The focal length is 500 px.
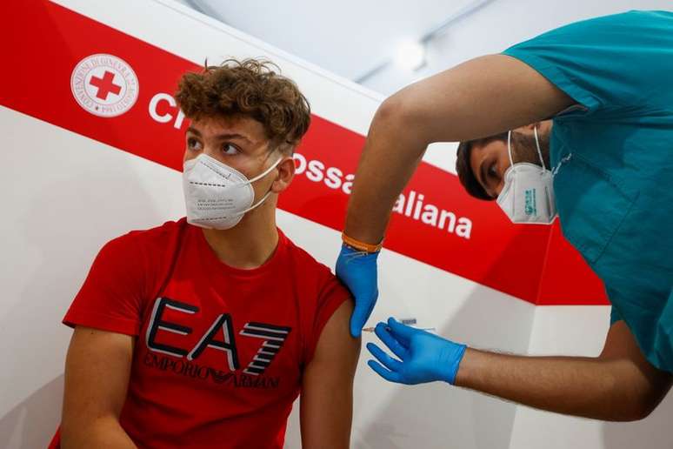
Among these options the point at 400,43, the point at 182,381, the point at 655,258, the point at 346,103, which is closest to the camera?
the point at 655,258

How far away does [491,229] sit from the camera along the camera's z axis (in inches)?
76.2

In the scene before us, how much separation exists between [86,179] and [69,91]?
24cm

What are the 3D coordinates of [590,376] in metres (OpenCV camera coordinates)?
(0.47, 0.28, 0.94)

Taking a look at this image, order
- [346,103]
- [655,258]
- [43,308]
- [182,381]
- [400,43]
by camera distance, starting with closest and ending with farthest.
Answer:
[655,258]
[182,381]
[43,308]
[346,103]
[400,43]

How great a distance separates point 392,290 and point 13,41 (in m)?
1.32

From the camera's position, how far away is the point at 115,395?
1008 mm

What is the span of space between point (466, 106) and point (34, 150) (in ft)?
3.65

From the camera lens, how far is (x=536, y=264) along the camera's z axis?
2.01 m

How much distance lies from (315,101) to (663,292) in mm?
1140

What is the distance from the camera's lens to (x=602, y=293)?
1755mm

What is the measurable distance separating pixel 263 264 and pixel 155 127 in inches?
21.4

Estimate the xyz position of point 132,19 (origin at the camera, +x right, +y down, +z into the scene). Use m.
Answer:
(-0.58, -0.59, 1.44)

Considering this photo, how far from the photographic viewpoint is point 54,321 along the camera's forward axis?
1318 mm

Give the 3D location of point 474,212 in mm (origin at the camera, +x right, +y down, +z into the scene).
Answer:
(523, -45, 1908)

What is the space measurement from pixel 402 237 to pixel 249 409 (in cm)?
83

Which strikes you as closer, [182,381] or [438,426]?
[182,381]

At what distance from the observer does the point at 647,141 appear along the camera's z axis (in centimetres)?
88

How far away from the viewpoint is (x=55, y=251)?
52.4 inches

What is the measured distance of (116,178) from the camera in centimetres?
141

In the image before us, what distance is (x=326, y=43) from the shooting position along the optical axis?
385 centimetres

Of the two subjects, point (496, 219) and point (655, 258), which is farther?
point (496, 219)

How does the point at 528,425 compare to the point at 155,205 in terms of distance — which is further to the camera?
the point at 528,425
